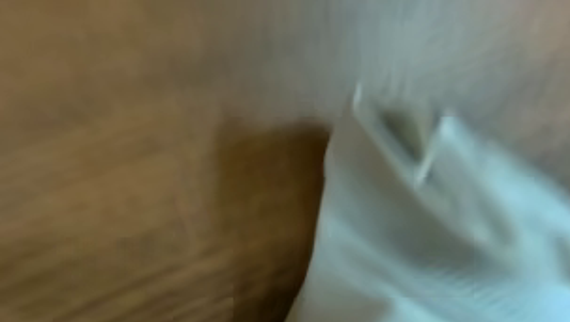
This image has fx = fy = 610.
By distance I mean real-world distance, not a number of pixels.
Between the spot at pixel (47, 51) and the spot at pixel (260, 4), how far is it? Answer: approximately 4.9 centimetres
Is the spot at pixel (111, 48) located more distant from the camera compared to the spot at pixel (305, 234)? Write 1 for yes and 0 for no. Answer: 0
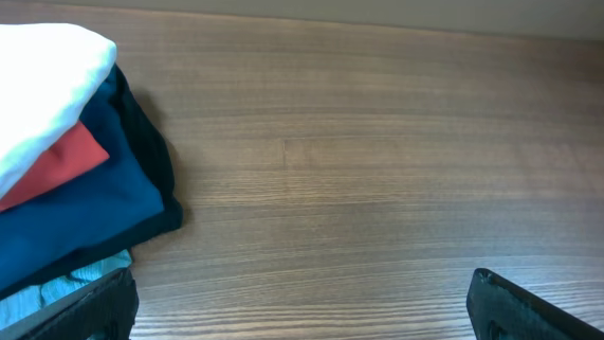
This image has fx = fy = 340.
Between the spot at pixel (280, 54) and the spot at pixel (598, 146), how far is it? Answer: approximately 55.9 centimetres
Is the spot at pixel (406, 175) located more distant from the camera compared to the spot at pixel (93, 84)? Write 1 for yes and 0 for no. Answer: 1
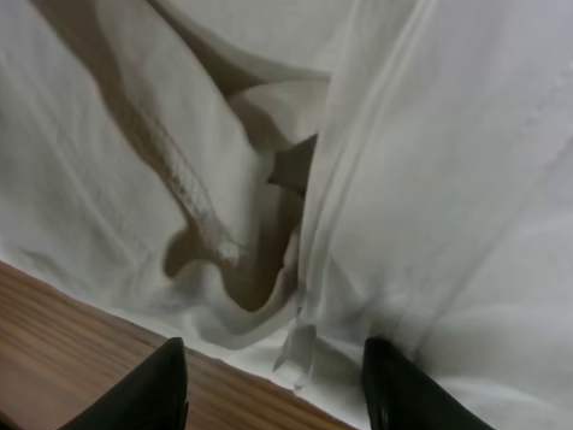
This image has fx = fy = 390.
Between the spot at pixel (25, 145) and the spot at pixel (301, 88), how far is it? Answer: approximately 6.5 centimetres
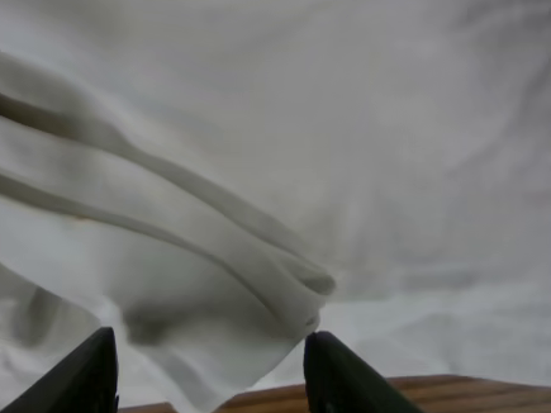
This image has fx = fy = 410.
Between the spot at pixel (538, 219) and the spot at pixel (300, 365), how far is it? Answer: approximately 8.2 centimetres
